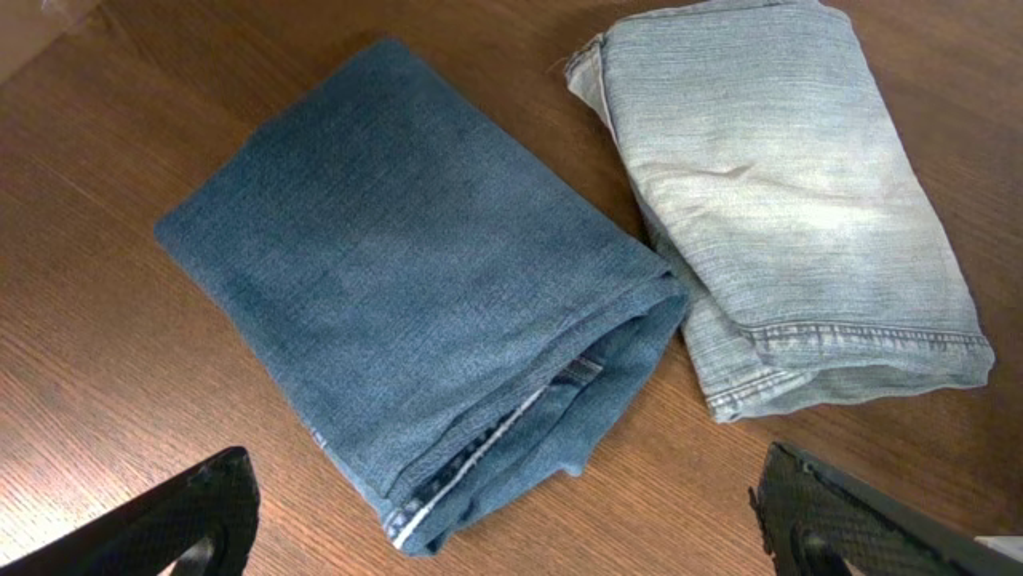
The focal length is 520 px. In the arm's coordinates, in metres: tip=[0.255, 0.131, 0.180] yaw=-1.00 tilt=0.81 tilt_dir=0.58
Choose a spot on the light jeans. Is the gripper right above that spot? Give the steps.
Light jeans: pixel (726, 87)
Going straight down, the gripper lands at: (510, 478)
Error right in the image: about 0.120 m
Error up in the image: about 0.212 m
Image right, in the arm's axes = (cos(yaw), sin(yaw)) = (cos(-1.00), sin(-1.00)) = (0.540, -0.841)
Image up, in the arm's axes = (-sin(yaw), cos(yaw)) = (0.841, 0.540)
Move = error right * image right + error up * image up = 0.120 * (0.540, -0.841) + 0.212 * (0.841, 0.540) = (0.243, 0.014) m
Goal = tip + move = (0.255, 0.131) + (0.243, 0.014) = (0.498, 0.145) m
Distance to move = sqrt(0.243^2 + 0.014^2) = 0.243 m
Lined up (within 0.02 m)? 0.243 >= 0.02, so no
